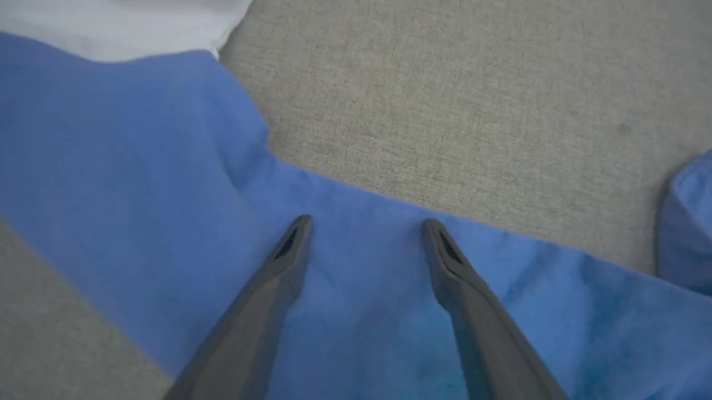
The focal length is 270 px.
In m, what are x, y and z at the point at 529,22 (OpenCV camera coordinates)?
(0.086, -0.087, 0.131)

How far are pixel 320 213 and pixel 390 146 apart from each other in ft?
0.137

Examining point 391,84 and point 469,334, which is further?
point 391,84

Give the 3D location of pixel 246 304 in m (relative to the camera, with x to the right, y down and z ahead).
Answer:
(-0.028, 0.027, 0.069)

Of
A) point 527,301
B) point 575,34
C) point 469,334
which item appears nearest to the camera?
point 469,334

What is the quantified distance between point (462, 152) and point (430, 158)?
0.015 m

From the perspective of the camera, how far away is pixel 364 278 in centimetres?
11.0

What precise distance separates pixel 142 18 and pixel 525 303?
0.678 feet

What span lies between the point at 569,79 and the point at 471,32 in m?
0.052

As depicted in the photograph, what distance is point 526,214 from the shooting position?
0.384 ft

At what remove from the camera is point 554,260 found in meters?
0.113

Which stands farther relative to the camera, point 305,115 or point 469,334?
point 305,115

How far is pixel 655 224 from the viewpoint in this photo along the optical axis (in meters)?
0.118

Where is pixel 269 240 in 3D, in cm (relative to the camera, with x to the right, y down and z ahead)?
(-3.3, 1.6, 10.6)

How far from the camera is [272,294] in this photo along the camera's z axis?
0.074 meters

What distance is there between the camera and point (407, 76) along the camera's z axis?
12.6 centimetres

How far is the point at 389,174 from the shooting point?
0.390 feet

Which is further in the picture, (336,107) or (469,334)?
(336,107)

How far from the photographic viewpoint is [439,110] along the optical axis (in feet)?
0.406

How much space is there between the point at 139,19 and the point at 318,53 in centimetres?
8.3

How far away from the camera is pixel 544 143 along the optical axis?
0.402 ft

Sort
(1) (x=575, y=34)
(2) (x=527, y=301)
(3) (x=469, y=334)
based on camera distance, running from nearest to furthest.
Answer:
1. (3) (x=469, y=334)
2. (2) (x=527, y=301)
3. (1) (x=575, y=34)
